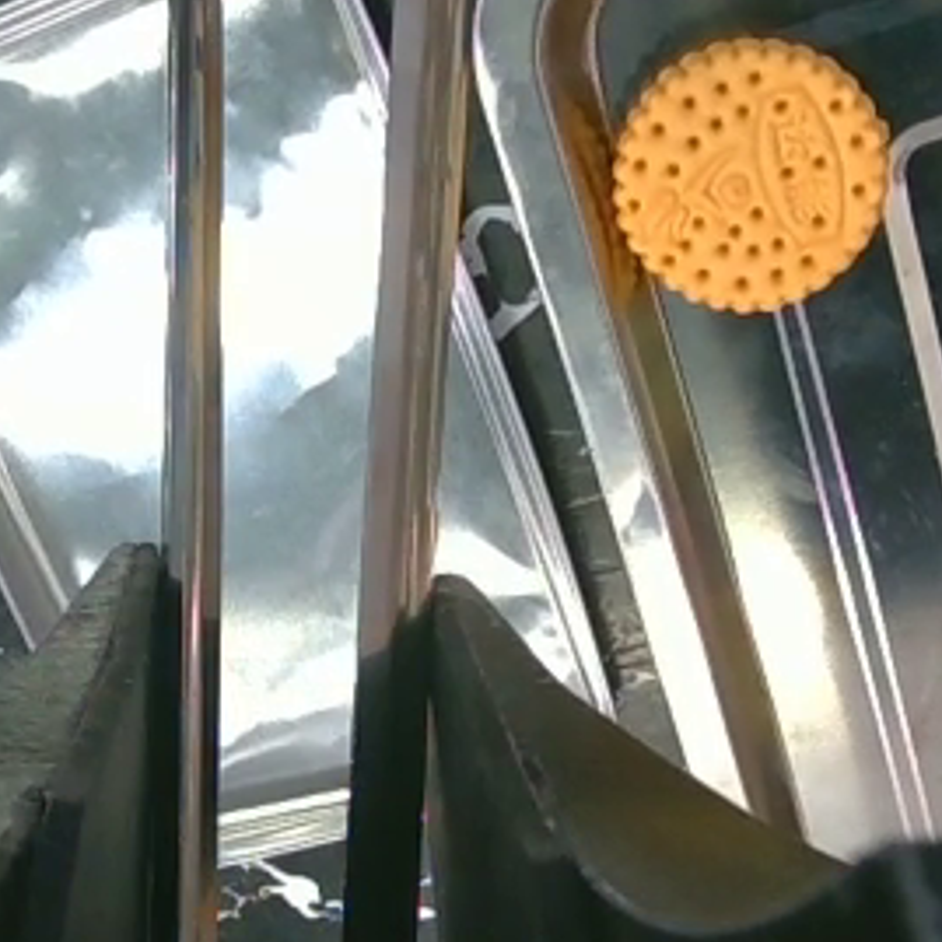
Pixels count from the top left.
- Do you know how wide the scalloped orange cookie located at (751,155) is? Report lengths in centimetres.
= 4.7
